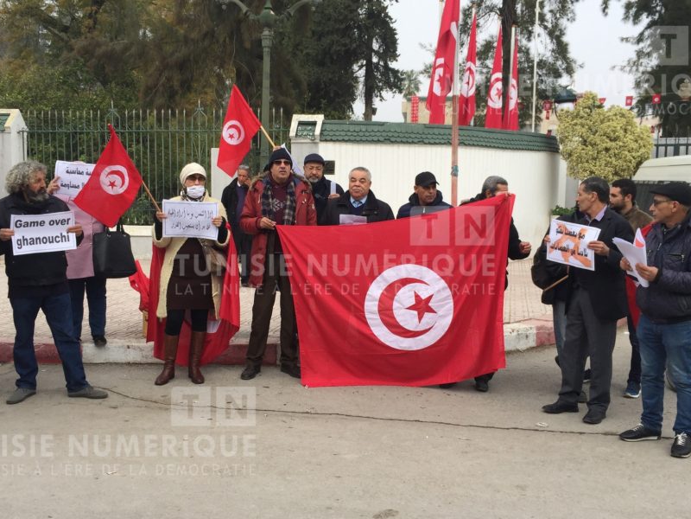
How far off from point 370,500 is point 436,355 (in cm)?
252

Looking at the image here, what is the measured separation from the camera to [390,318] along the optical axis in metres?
6.78

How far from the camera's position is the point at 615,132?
66.2 ft

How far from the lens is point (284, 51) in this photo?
91.2 ft

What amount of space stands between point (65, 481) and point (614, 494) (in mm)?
3197

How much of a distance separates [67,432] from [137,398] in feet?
3.19

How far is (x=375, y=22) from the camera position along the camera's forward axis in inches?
1232

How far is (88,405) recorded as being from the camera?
6208 millimetres

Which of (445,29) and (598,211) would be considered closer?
(598,211)

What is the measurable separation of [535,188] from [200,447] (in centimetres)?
1499

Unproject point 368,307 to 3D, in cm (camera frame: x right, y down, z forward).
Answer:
(20, 42, 680)

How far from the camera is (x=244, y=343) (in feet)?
24.9

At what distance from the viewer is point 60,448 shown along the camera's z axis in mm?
5159

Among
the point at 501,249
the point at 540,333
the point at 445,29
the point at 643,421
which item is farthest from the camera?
the point at 445,29

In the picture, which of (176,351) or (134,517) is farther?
(176,351)

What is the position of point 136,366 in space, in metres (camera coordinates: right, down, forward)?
(-2.02, 1.03, 7.52)

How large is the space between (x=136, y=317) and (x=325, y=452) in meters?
4.69

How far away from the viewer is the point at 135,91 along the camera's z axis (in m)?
30.5

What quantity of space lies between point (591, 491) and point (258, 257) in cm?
356

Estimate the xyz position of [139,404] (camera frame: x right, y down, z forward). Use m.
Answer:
(-1.65, 1.16, 6.26)

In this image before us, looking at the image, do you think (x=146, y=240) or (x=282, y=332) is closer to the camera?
(x=282, y=332)

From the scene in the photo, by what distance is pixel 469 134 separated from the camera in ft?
53.3

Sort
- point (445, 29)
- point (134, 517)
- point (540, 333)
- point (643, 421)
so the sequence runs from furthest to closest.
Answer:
point (445, 29) > point (540, 333) > point (643, 421) > point (134, 517)
